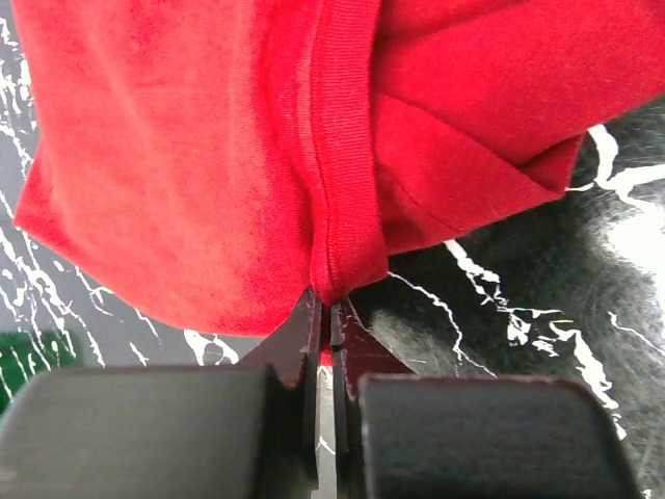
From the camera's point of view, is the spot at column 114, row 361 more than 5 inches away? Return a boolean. true
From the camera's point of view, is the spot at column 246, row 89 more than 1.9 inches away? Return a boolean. true
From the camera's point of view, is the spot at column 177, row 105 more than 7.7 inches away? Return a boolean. false
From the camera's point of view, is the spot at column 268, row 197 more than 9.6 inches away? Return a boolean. false
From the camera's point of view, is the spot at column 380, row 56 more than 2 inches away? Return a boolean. true
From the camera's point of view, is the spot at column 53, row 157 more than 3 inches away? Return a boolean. true
